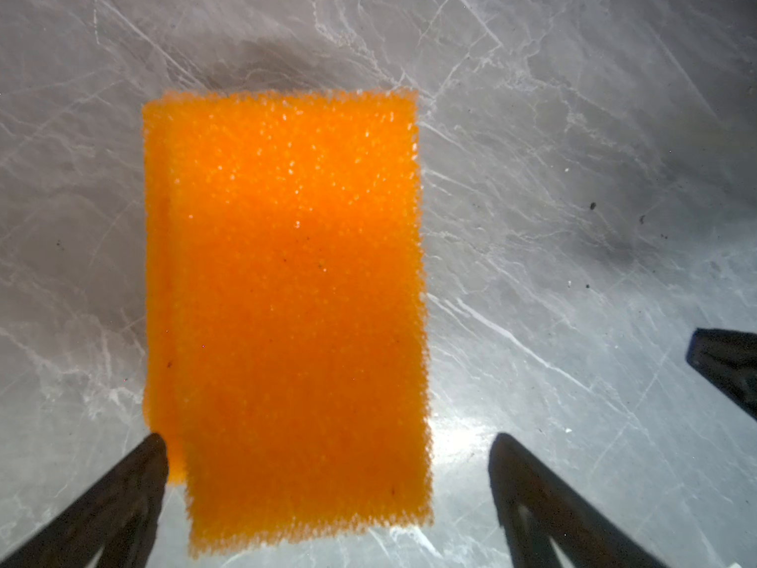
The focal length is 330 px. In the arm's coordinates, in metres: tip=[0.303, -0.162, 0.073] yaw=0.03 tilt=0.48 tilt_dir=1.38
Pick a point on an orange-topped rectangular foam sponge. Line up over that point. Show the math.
Orange-topped rectangular foam sponge: pixel (287, 388)
Spot straight below the gripper: (326, 457)
Error right in the image ~ -0.010 m
Error up in the image ~ 0.019 m
Image right, in the arm's axes = (cos(yaw), sin(yaw)) = (cos(0.03), sin(0.03)) = (1.000, 0.030)
Image up, in the arm's axes = (-sin(yaw), cos(yaw)) = (-0.030, 1.000)
Move = error right * image right + error up * image up = -0.010 * (1.000, 0.030) + 0.019 * (-0.030, 1.000) = (-0.011, 0.019) m
New position = tip + move = (0.303, -0.162) + (-0.011, 0.019) = (0.292, -0.143) m
Length of the move = sqrt((-0.011)**2 + 0.019**2) = 0.022 m
Lined up before the move (within 0.02 m)? 0.022 >= 0.02, so no
